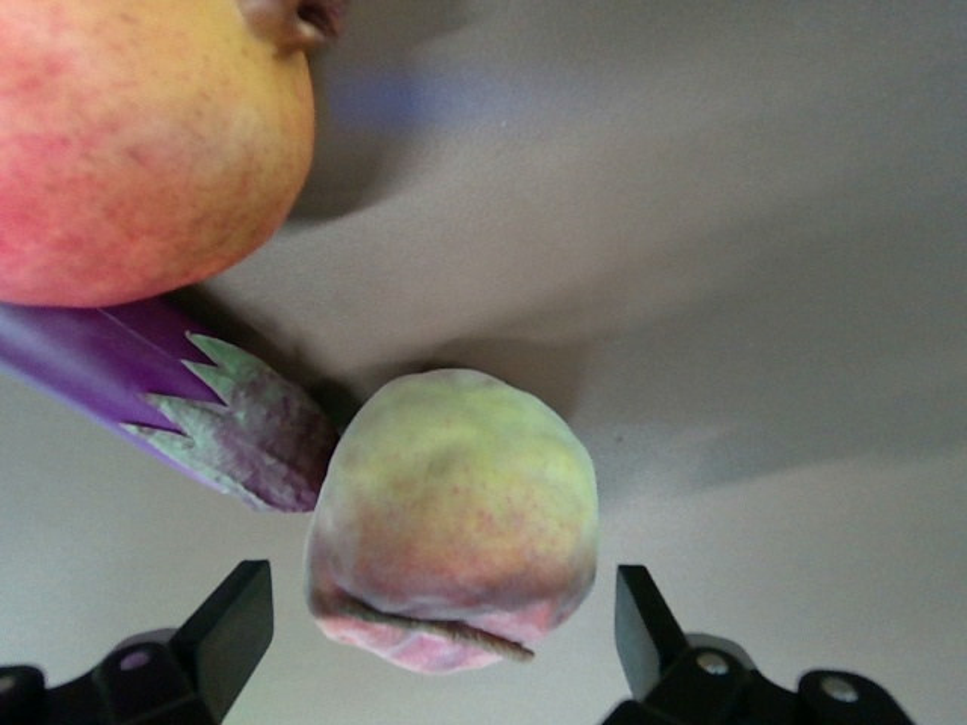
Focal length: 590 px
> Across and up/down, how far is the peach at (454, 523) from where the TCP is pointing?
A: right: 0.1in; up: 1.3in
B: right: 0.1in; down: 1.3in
A
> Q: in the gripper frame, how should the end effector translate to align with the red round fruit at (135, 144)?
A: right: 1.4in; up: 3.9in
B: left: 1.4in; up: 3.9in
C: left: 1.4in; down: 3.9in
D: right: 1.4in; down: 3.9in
B
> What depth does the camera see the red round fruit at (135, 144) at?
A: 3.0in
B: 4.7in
A
